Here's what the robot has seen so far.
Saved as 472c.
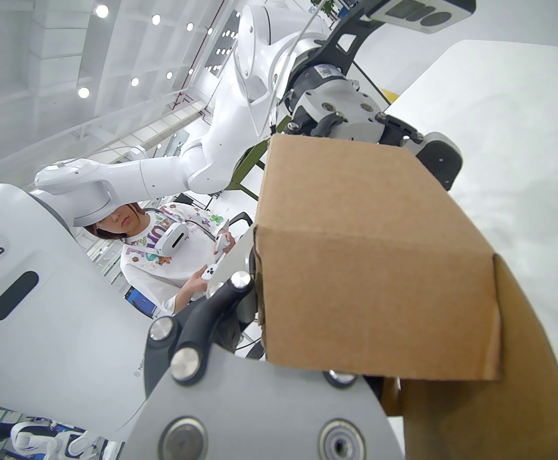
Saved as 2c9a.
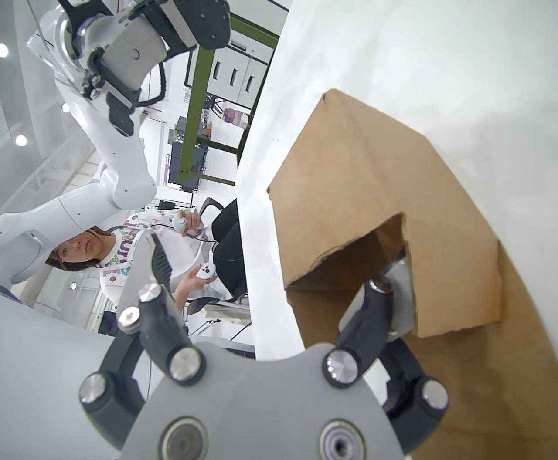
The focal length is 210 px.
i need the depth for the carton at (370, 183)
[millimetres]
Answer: 76 mm.
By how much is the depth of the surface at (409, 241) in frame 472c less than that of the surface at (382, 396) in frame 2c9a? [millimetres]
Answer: 66 mm.
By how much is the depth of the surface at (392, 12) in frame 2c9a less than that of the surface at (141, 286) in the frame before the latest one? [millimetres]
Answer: 599 mm.
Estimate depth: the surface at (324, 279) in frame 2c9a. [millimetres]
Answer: 133 mm.
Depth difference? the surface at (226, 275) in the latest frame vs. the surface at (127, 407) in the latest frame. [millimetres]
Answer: 748 mm.
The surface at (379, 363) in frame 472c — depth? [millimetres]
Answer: 55 mm.
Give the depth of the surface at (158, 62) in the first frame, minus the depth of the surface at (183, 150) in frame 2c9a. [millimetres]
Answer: 3744 mm.
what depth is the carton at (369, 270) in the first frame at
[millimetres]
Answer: 62 mm.
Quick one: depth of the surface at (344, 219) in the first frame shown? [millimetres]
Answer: 71 mm.
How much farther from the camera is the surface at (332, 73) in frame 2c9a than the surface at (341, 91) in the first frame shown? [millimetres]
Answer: 59 mm.
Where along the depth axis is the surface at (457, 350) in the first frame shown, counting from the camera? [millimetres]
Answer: 51 mm.
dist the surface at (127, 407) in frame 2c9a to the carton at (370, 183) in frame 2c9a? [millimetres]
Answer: 104 mm.
